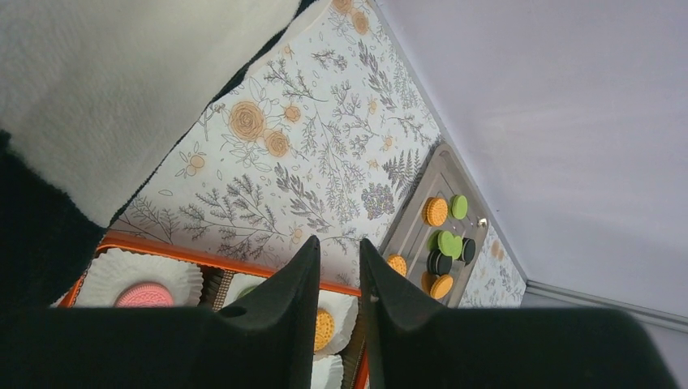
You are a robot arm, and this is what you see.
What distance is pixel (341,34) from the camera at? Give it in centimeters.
around 42.6 cm
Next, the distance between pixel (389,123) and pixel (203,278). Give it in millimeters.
around 321 mm
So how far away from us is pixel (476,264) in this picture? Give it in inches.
around 28.5 in
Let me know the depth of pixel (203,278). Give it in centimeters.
around 31.0 cm
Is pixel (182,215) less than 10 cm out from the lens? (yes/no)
no
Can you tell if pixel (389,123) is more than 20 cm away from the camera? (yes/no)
yes
